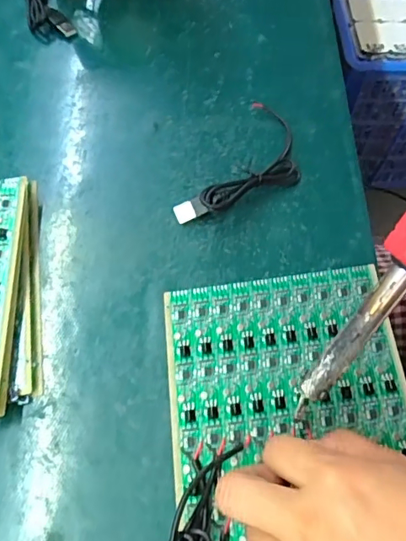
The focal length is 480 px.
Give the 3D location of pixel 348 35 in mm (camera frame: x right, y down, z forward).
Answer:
(261, -423, 796)

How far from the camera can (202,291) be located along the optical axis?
0.322m

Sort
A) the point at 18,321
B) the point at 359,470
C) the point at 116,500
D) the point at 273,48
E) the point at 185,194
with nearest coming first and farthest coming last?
1. the point at 359,470
2. the point at 116,500
3. the point at 18,321
4. the point at 185,194
5. the point at 273,48

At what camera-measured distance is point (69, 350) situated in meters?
0.318

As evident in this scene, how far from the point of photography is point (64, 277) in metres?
0.337

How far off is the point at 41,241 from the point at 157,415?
0.145m

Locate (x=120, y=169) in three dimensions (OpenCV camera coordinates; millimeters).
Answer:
(-62, -78, 366)

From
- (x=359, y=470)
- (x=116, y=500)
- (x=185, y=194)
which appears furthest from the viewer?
(x=185, y=194)

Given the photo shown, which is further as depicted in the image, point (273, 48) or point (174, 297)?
point (273, 48)

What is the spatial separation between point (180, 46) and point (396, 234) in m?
0.277

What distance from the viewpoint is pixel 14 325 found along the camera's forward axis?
1.030ft

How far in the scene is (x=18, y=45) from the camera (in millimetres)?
414

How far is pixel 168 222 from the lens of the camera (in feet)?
1.123

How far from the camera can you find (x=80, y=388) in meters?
0.309

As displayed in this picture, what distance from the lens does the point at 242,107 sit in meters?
0.375

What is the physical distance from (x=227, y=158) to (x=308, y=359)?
0.161m

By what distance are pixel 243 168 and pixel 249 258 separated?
7.3cm

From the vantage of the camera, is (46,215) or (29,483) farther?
(46,215)

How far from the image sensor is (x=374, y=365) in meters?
0.294

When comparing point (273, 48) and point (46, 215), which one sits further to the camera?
point (273, 48)

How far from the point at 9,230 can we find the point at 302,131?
0.225m

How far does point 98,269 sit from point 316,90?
0.226 metres

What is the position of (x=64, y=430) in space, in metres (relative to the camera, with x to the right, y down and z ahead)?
(-0.080, 0.092, 0.301)
